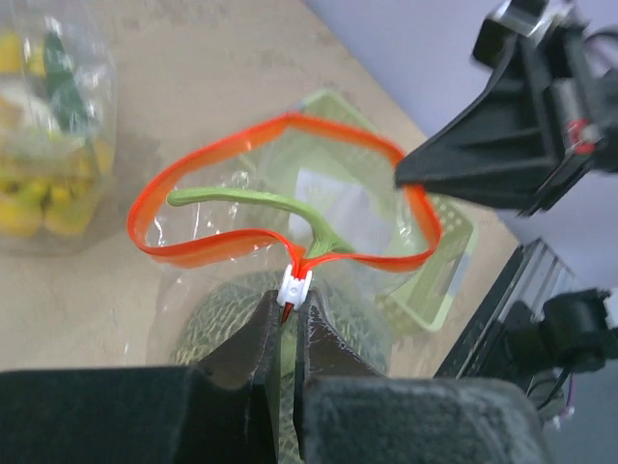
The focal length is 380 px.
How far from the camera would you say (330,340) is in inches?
3.67

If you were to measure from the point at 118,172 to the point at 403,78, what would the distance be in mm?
596

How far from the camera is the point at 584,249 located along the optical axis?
2.297 ft

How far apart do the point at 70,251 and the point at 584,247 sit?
2.680 ft

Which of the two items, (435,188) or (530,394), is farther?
(530,394)

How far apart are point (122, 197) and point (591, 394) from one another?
28.35 inches

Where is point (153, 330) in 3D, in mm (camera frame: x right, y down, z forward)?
(-150, 88, 348)

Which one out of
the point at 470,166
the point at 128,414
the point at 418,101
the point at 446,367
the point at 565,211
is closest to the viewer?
the point at 128,414

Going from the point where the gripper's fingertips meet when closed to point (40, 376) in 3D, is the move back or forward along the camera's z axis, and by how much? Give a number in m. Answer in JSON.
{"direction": "back", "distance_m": 0.115}

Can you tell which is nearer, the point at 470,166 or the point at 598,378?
the point at 470,166

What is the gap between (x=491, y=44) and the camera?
278 millimetres

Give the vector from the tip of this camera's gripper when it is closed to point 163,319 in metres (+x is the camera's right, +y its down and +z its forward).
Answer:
(-0.135, 0.055, 0.209)

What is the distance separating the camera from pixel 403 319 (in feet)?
1.339

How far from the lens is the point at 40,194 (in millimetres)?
267

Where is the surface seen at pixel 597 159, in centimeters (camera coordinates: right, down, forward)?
(14.7, -4.0, 19.3)

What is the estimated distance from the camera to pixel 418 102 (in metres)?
0.773

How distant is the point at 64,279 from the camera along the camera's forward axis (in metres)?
0.335

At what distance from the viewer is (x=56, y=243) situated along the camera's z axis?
32.6cm

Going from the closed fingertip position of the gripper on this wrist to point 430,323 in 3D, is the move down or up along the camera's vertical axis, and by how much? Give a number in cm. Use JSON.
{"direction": "down", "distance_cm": 6.9}

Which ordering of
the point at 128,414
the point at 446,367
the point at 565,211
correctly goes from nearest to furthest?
the point at 128,414, the point at 446,367, the point at 565,211

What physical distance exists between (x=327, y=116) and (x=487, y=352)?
1.335 feet

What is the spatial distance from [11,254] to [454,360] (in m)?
0.507

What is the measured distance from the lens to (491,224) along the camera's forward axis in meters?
0.703

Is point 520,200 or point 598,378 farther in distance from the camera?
point 598,378

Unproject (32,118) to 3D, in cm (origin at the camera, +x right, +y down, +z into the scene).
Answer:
(-20.6, -8.6, 27.2)

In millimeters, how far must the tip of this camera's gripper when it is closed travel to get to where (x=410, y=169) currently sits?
110

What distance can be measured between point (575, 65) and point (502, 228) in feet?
1.848
